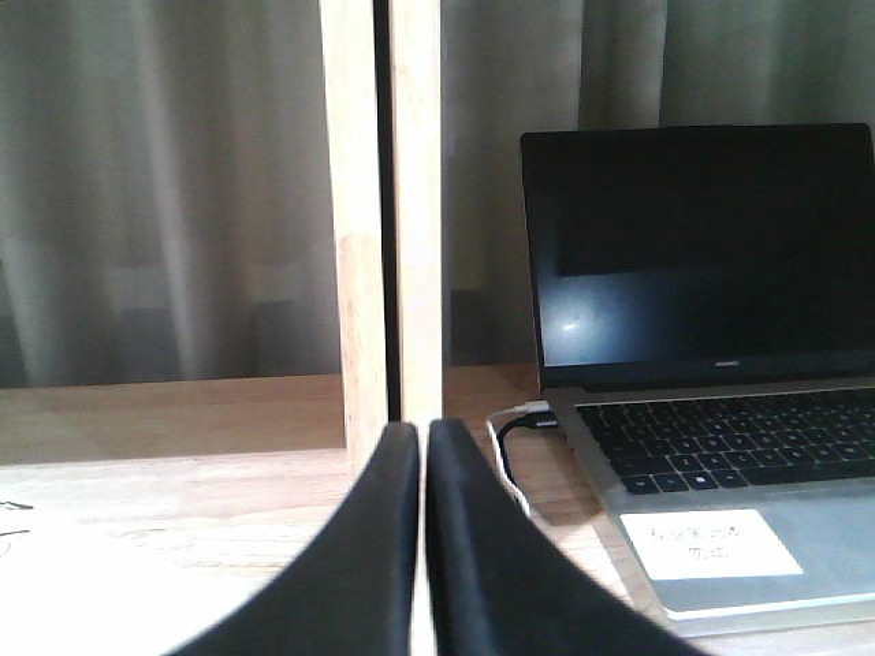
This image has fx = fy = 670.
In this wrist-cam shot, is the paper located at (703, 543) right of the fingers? Yes
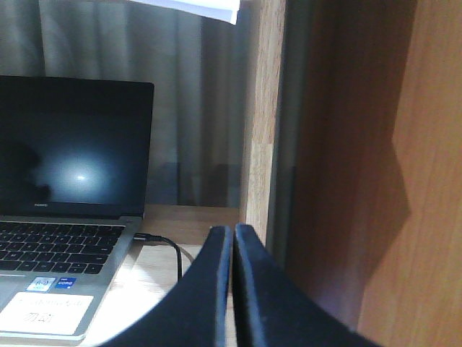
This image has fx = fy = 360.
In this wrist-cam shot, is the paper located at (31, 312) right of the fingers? No
